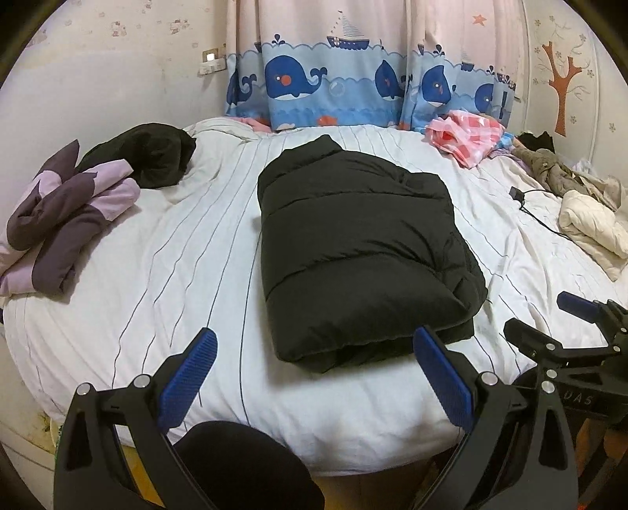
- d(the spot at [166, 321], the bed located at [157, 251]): 20.3 cm
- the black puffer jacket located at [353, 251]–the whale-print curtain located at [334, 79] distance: 110.0 cm
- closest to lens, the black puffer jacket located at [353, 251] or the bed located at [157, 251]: the black puffer jacket
